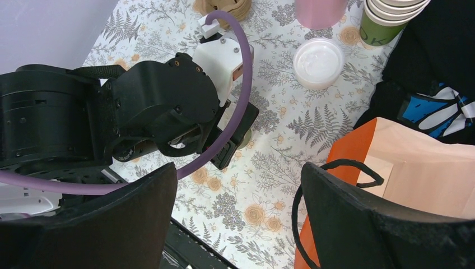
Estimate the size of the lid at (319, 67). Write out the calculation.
Real span ≈ 9.7 cm
Edges: (319, 37), (319, 89)
Span in the image = 89 - 37 = 52 px
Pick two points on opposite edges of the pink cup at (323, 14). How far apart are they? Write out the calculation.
Real span ≈ 9.4 cm
Edges: (295, 14), (343, 14)
Span in the image = 343 - 295 = 48 px
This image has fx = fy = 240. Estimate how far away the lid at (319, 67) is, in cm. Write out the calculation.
Distance = focal length * real span / span in the image = 240 * 9.7 / 52 = 44.8 cm
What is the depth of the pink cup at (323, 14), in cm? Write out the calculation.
Distance = focal length * real span / span in the image = 240 * 9.4 / 48 = 47.0 cm
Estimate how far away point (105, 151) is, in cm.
20.3
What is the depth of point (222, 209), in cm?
51.1
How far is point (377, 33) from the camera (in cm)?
41.7
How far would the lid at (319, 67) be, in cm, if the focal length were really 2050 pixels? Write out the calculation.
Distance = focal length * real span / span in the image = 2050 * 9.7 / 52 = 382.4 cm
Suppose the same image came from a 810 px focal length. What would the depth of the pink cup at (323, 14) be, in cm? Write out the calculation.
Distance = focal length * real span / span in the image = 810 * 9.4 / 48 = 158.6 cm
